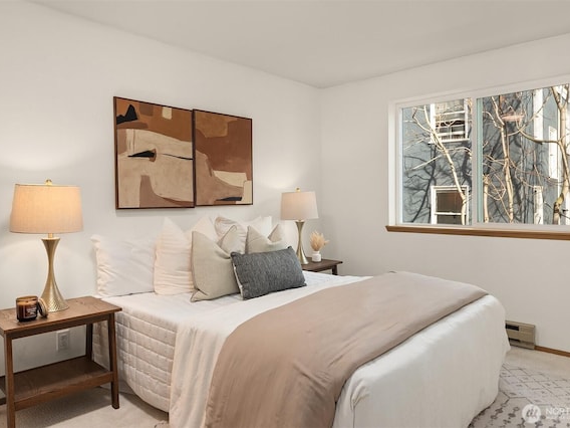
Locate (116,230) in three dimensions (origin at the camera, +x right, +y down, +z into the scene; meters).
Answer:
(-1.22, 0.12, 3.26)

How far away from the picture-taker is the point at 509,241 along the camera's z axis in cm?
377

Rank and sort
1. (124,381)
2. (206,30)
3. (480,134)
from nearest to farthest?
(124,381) < (206,30) < (480,134)

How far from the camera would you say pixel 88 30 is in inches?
122

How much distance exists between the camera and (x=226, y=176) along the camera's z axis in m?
3.99

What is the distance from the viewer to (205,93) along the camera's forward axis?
3.85m

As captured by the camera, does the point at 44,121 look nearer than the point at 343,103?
Yes

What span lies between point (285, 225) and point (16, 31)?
2786mm

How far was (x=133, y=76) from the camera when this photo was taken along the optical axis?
11.0 feet

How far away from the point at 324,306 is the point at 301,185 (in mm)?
2622

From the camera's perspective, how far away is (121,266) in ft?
9.94

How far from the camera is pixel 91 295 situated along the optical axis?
311 centimetres

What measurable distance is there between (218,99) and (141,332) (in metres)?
2.18

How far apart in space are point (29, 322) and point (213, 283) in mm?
1034

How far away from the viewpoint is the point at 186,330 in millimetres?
2308

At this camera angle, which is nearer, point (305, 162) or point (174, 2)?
point (174, 2)

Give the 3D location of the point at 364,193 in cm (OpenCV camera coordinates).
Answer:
(85, -22, 473)

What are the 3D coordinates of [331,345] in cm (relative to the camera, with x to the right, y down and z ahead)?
(19, 55, 185)

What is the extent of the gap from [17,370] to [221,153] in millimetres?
2183

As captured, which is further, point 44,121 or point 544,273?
point 544,273

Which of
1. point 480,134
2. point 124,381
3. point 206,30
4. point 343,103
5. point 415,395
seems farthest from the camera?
point 343,103

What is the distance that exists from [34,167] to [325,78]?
2915mm

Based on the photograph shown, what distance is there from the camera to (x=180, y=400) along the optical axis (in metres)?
2.24
